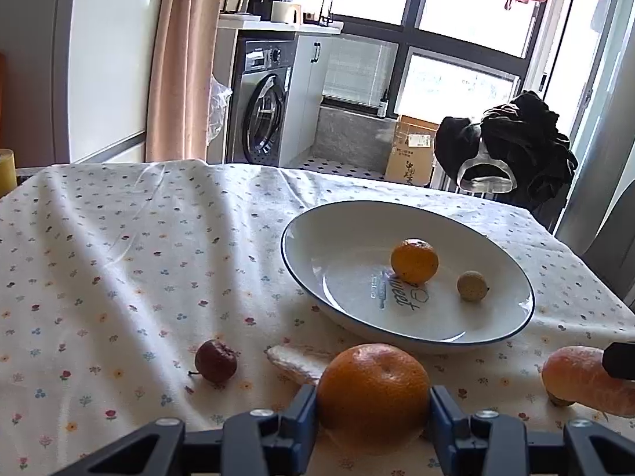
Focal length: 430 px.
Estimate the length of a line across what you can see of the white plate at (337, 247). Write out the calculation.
Physical size ≈ 20.2 cm
Opposite edges: (281, 246), (534, 308)
Size in the image = √((534 − 281)² + (308 − 246)²) = 260 px
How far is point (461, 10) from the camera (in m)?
2.300
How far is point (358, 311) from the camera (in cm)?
32.9
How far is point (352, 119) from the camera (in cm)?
273.5
